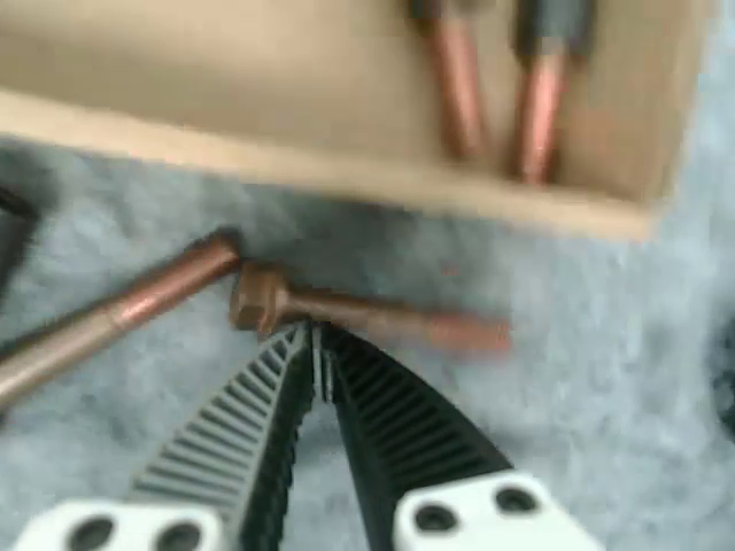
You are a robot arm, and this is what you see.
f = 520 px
Measured from the camera, the surface at (312, 468) is 13.0 cm away.
The distance from the camera to the copper bolt at (368, 318) is 12.8 cm.
The 3D distance between the copper bolt at (368, 318) and the surface at (665, 364) comes to 8.9 cm.
From the viewpoint of this photo, the surface at (680, 255) is 14.3 cm away.
Of the surface at (244, 106) and the surface at (665, 364), the one in front from the camera's view is the surface at (244, 106).
Measured from the camera, the farther of the surface at (643, 467) and the surface at (320, 489) is the surface at (643, 467).
